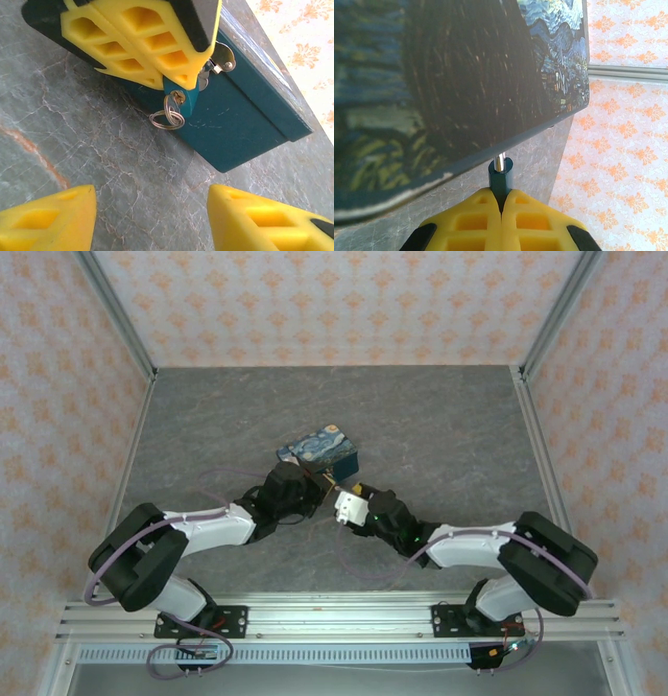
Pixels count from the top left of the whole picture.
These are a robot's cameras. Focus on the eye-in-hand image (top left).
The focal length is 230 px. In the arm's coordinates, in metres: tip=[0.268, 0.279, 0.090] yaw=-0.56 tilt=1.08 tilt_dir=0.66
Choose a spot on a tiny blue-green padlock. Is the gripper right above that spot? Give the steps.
Tiny blue-green padlock: at (183, 99)
Where the gripper would land: (89, 211)
Offset right in the image ~ 0.008 m
Offset up in the image ~ 0.043 m
Image right, in the arm's axes = (cos(yaw), sin(yaw)) = (cos(-0.56), sin(-0.56)) = (0.847, -0.531)
Image up, in the arm's axes = (-sin(yaw), cos(yaw)) = (0.531, 0.847)
Move = offset right * image right + offset up * image up = 0.008 * (0.847, -0.531) + 0.043 * (0.531, 0.847) = (0.030, 0.032) m
New position = tip + move = (0.268, 0.279) + (0.030, 0.032) = (0.298, 0.311) m
Distance to move = sqrt(0.030**2 + 0.032**2) = 0.044 m
Lined up (within 0.02 m)? 0.044 >= 0.02, so no
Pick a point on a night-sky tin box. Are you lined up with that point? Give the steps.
Night-sky tin box: at (242, 117)
Where the gripper would land: (89, 211)
Offset right in the image ~ 0.072 m
Offset up in the image ~ 0.057 m
Image right, in the arm's axes = (cos(yaw), sin(yaw)) = (cos(-0.56), sin(-0.56)) = (0.847, -0.531)
Image up, in the arm's axes = (-sin(yaw), cos(yaw)) = (0.531, 0.847)
Move = offset right * image right + offset up * image up = 0.072 * (0.847, -0.531) + 0.057 * (0.531, 0.847) = (0.091, 0.010) m
New position = tip + move = (0.268, 0.279) + (0.091, 0.010) = (0.359, 0.289) m
Distance to move = sqrt(0.091**2 + 0.010**2) = 0.092 m
Lined up (within 0.02 m)? 0.092 >= 0.02, so no
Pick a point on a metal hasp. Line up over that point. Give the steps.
Metal hasp: at (222, 60)
Where the gripper would land: (89, 211)
Offset right in the image ~ 0.037 m
Offset up in the image ~ 0.077 m
Image right, in the arm's axes = (cos(yaw), sin(yaw)) = (cos(-0.56), sin(-0.56)) = (0.847, -0.531)
Image up, in the arm's axes = (-sin(yaw), cos(yaw)) = (0.531, 0.847)
Move = offset right * image right + offset up * image up = 0.037 * (0.847, -0.531) + 0.077 * (0.531, 0.847) = (0.072, 0.046) m
New position = tip + move = (0.268, 0.279) + (0.072, 0.046) = (0.340, 0.325) m
Distance to move = sqrt(0.072**2 + 0.046**2) = 0.085 m
Lined up already (within 0.02 m)? 0.085 >= 0.02, so no
